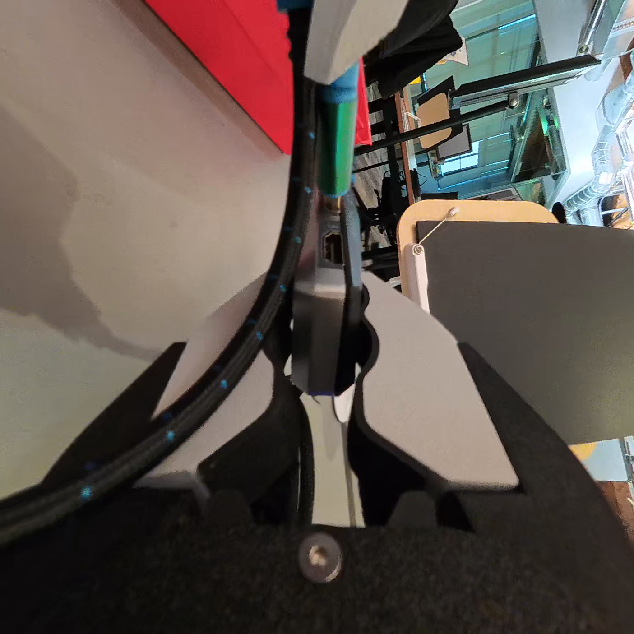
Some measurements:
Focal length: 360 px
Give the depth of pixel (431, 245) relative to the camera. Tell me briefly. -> Maybe 45 cm.
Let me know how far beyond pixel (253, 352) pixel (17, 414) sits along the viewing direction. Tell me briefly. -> Approximately 7 cm.
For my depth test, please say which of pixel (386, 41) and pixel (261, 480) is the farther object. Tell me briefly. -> pixel (386, 41)
